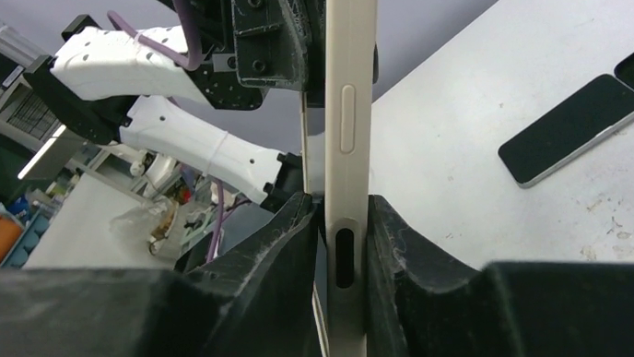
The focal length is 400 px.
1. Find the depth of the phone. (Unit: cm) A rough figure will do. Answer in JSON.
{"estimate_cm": 43}
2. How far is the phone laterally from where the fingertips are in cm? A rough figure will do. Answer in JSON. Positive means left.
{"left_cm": -25}
